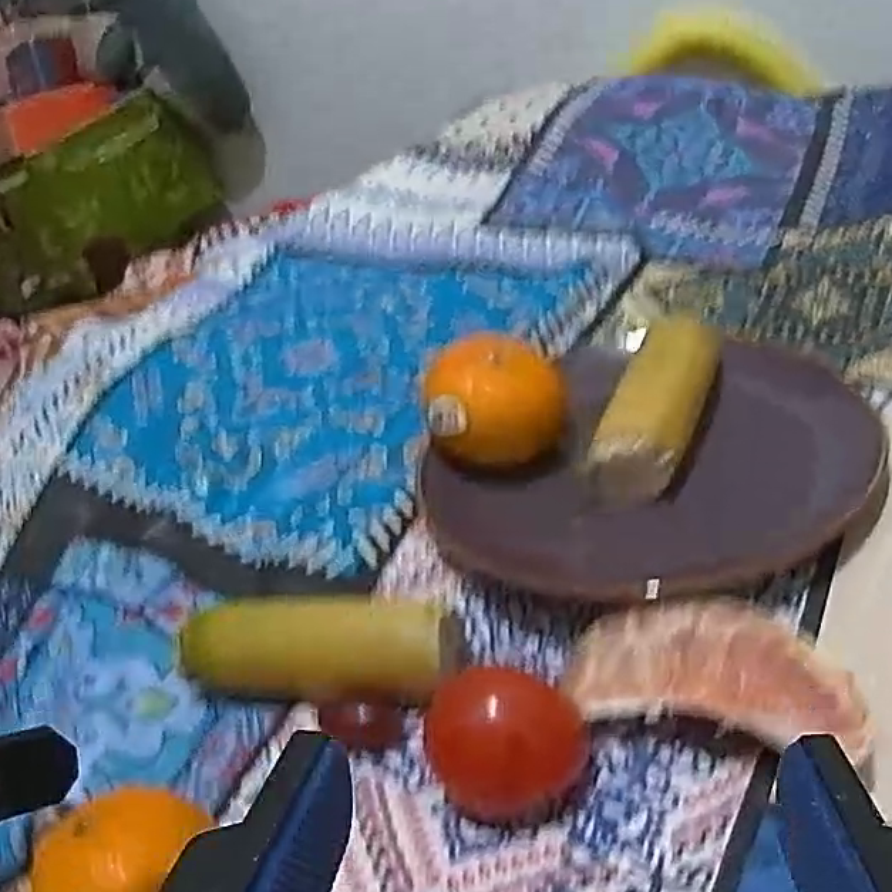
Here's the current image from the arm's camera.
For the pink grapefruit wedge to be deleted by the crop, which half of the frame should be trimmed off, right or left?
right
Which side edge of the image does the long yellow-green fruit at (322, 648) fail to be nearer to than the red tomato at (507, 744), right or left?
right
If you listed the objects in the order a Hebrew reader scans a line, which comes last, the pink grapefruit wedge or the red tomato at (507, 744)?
the red tomato
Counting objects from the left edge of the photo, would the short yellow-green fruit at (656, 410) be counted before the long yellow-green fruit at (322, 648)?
no
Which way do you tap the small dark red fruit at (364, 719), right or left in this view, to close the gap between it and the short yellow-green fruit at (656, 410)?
right
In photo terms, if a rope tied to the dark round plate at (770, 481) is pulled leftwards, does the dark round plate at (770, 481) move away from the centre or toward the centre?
toward the centre
